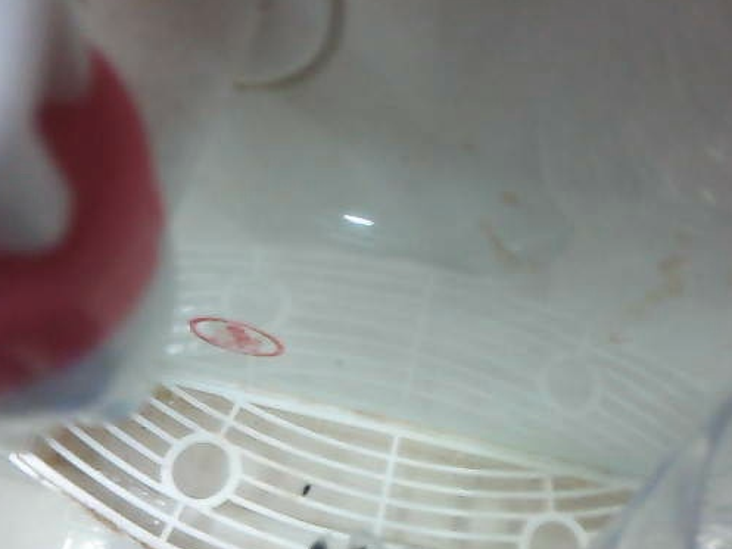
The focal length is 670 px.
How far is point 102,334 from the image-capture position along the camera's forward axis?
195mm

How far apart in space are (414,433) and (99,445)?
4.03 inches

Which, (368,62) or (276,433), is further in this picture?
(276,433)

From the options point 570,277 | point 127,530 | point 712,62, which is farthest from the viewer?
point 127,530

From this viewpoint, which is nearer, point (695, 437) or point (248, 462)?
point (695, 437)

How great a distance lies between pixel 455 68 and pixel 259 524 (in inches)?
6.92

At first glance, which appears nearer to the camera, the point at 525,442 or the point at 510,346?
the point at 510,346

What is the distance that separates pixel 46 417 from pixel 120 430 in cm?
2.3

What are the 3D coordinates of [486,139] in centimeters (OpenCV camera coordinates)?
(1.6, -1.8, 8.7)

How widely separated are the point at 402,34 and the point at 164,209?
65 mm

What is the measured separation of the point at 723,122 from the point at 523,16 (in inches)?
1.06

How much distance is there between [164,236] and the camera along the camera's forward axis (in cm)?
13.4

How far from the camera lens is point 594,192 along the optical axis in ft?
0.301

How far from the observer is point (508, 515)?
223mm

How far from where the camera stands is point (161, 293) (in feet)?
0.537

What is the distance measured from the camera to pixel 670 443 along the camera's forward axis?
18.6 cm

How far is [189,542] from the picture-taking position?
208 millimetres

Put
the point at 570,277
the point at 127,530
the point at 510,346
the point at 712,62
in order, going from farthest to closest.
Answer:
1. the point at 127,530
2. the point at 510,346
3. the point at 570,277
4. the point at 712,62

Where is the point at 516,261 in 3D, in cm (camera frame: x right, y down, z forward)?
(2.6, -0.2, 11.3)

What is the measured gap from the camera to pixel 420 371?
17.7cm

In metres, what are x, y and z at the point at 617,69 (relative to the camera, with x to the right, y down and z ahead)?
(0.027, -0.022, 0.072)

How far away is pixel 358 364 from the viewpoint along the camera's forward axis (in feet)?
0.595

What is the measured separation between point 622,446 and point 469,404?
0.050m
